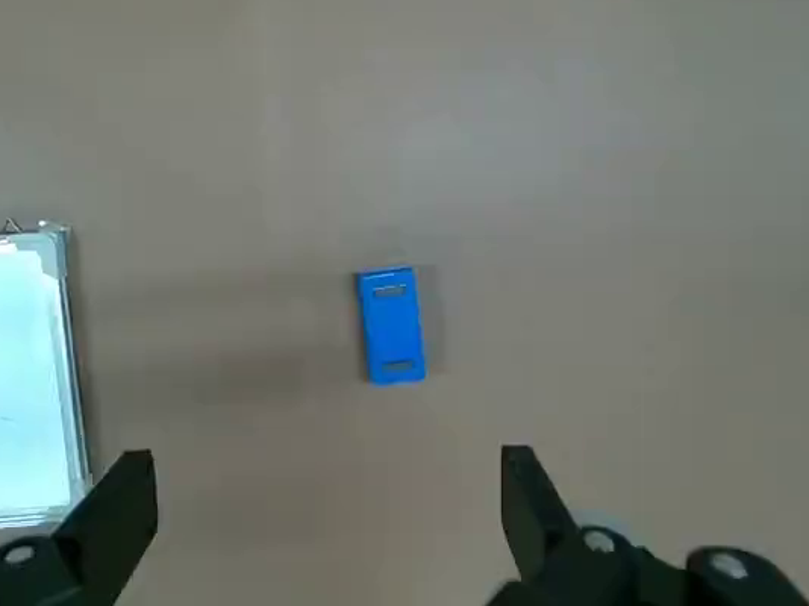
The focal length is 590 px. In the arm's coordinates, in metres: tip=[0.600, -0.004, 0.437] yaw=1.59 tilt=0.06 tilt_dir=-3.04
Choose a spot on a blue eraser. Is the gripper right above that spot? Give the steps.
Blue eraser: at (388, 288)
Spot straight below the gripper: (360, 280)
Gap right in the image ≈ 0.027 m
Gap up in the image ≈ -0.008 m
Image right, in the arm's axes = (cos(yaw), sin(yaw)) = (cos(1.59), sin(1.59)) = (-0.019, 1.000)
Image up, in the arm's axes = (-sin(yaw), cos(yaw)) = (-1.000, -0.019)
Move = gap right · image right + gap up · image up = 0.027 · (-0.019, 1.000) + (-0.008) · (-1.000, -0.019) = (0.007, 0.027) m
New position = tip + move = (0.600, -0.004) + (0.007, 0.027) = (0.607, 0.023) m
Length of the move = √(0.007² + 0.027²) = 0.028 m
Lined up (within 0.02 m)? 0.028 ≥ 0.02, so no
